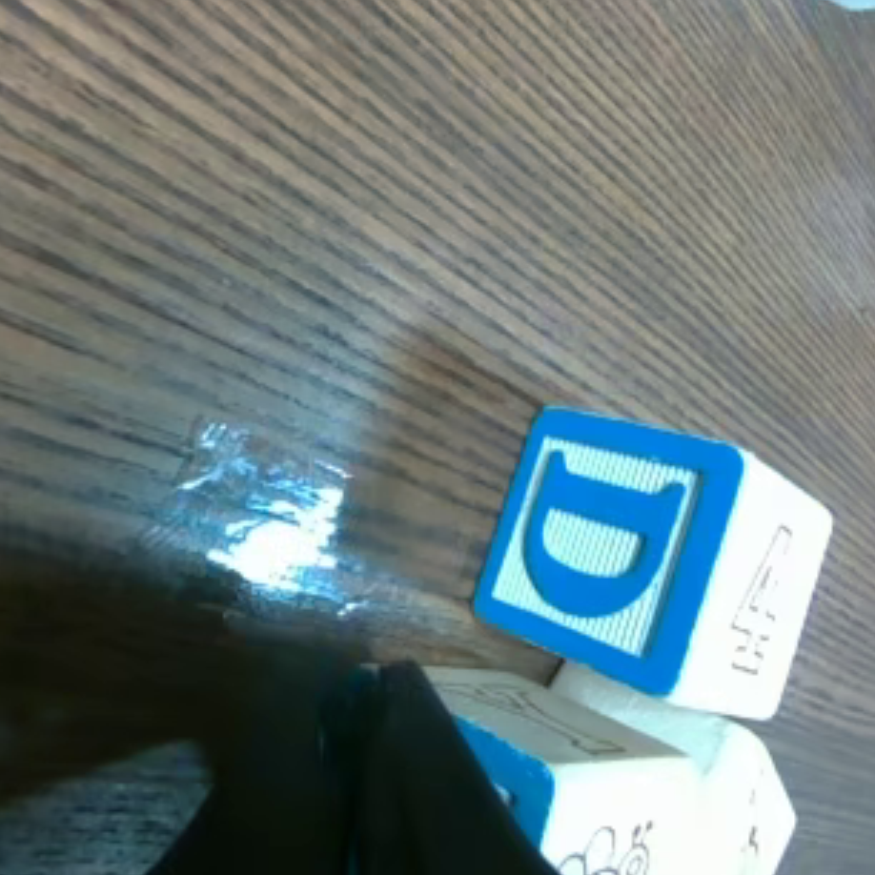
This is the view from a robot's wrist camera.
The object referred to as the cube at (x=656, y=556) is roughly 4.0 cm long.
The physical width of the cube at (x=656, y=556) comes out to 2.8 cm.
